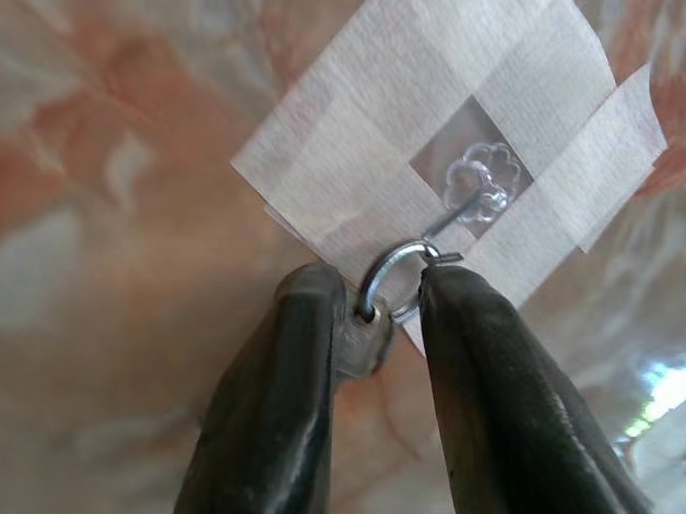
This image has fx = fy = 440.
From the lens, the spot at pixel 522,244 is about 14.2 cm away.
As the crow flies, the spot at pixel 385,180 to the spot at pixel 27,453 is 11.9 cm.
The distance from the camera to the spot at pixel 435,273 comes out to 10.9 cm.
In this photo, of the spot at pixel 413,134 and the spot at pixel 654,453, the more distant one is the spot at pixel 654,453.
